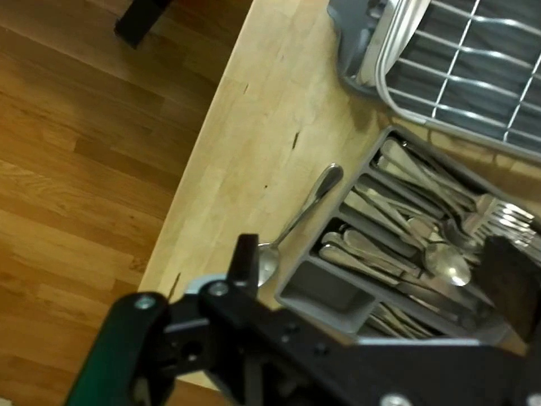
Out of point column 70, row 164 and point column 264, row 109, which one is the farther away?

point column 70, row 164

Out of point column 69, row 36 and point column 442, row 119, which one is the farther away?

point column 69, row 36

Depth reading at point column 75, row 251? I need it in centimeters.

151

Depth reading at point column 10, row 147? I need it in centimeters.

137

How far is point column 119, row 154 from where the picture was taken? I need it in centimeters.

138

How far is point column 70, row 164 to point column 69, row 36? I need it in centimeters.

40

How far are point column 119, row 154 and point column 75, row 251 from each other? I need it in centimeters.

40

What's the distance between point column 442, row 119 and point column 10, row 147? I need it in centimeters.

138

